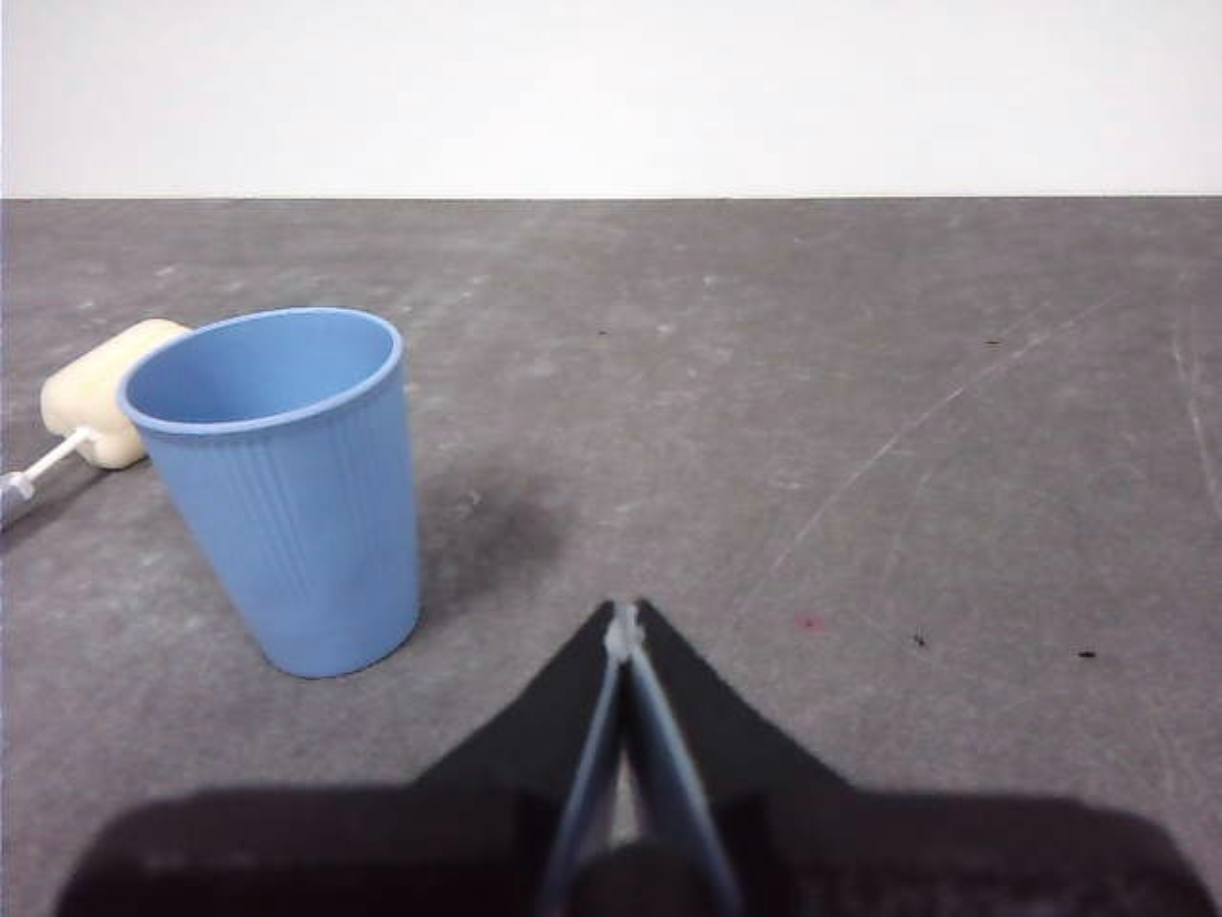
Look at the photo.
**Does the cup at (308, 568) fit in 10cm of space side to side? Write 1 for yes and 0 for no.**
1

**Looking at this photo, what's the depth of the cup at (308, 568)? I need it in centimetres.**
26.1

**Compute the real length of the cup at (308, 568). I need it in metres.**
0.124

